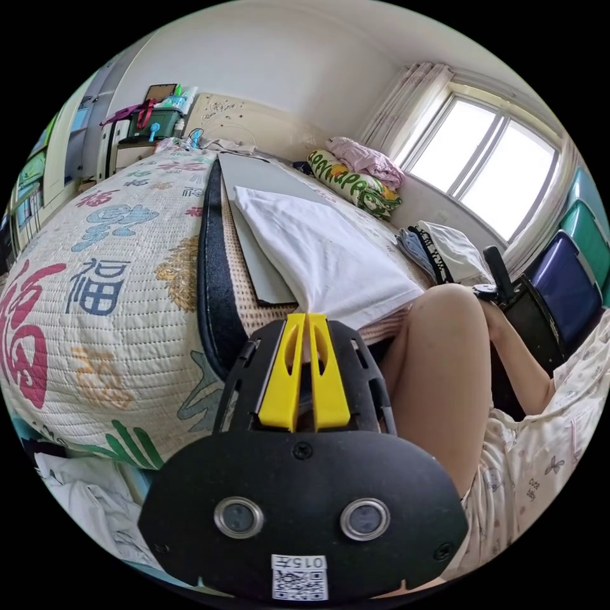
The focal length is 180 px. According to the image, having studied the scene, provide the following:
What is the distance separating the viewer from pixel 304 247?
418 millimetres

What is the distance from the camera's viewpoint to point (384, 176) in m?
1.925

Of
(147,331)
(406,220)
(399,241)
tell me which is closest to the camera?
(147,331)

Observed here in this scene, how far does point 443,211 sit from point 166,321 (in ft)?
9.661

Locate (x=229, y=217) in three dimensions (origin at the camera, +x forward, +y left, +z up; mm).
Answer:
(458, 227, 280)

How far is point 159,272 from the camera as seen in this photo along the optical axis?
255 mm

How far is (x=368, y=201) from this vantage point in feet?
6.790

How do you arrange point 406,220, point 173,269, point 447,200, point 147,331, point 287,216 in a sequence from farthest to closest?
1. point 406,220
2. point 447,200
3. point 287,216
4. point 173,269
5. point 147,331

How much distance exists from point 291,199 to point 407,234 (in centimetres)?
102.9

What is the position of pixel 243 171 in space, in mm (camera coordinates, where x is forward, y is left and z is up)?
(908, 408, 912)

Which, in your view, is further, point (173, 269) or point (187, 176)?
point (187, 176)

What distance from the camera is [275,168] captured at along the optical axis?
153.7 cm

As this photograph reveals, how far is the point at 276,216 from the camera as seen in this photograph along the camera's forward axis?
48.3 centimetres

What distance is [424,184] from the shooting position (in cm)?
187.0

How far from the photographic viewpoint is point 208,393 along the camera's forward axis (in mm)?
261

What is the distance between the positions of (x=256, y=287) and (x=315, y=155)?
10.732ft

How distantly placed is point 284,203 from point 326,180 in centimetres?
229.3

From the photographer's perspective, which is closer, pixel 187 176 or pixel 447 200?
pixel 187 176

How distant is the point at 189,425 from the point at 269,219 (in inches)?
21.05

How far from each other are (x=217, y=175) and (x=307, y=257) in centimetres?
82.7

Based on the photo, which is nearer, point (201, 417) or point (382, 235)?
point (201, 417)

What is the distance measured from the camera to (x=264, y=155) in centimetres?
226.7

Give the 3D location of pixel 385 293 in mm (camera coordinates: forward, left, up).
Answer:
(426, -199, 47)
